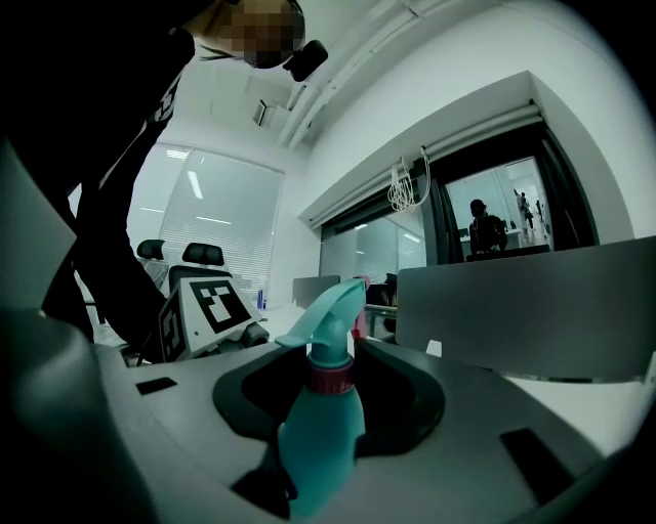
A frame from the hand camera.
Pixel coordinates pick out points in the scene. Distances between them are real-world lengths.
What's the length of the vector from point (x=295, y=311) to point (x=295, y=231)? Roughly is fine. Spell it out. one hundred six centimetres
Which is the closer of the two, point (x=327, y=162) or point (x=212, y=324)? point (x=212, y=324)
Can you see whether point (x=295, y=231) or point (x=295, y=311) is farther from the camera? point (x=295, y=231)
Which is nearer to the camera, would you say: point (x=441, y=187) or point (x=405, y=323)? point (x=405, y=323)
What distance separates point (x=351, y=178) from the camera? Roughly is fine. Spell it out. one hundred eight centimetres
